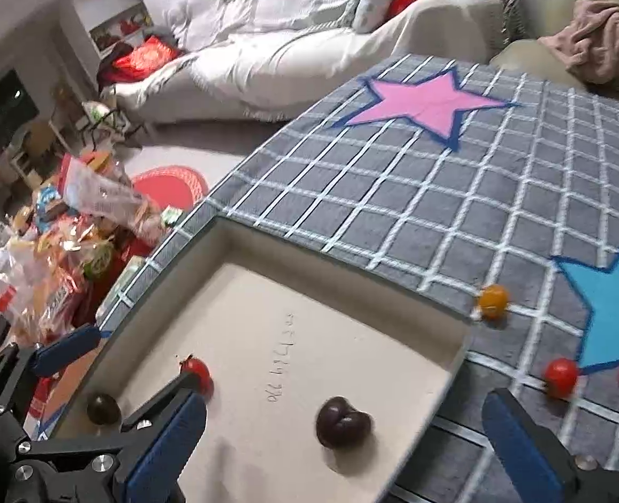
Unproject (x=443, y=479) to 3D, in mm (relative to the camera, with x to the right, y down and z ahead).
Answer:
(65, 111, 123)

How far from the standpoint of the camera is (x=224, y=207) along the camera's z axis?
31.9 cm

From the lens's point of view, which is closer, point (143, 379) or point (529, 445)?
point (529, 445)

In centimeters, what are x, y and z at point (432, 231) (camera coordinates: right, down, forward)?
(8.8, -1.6, 22.6)

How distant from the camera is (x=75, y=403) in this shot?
0.611 feet

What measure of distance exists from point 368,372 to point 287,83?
3.789ft

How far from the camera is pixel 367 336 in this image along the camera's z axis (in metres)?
0.187

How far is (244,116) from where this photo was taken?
141.2 centimetres

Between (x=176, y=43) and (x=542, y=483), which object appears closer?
(x=542, y=483)

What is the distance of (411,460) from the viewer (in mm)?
135

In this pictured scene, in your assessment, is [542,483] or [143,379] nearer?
[542,483]

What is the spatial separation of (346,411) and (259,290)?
11.6 cm

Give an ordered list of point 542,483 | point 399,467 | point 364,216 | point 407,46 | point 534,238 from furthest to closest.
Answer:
point 407,46 → point 364,216 → point 534,238 → point 399,467 → point 542,483

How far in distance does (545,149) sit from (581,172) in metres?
0.045

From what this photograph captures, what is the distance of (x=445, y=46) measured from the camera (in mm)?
665

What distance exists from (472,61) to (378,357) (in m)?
0.800

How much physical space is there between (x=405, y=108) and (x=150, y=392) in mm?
386

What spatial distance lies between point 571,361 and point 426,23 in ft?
2.726

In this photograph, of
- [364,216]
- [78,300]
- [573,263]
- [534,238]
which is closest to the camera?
[573,263]

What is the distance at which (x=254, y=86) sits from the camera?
1.206 m

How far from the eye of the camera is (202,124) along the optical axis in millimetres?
2045

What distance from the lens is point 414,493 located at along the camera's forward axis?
12.3 centimetres

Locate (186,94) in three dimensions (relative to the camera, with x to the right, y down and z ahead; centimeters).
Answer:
(-66.4, -85.4, 153.7)
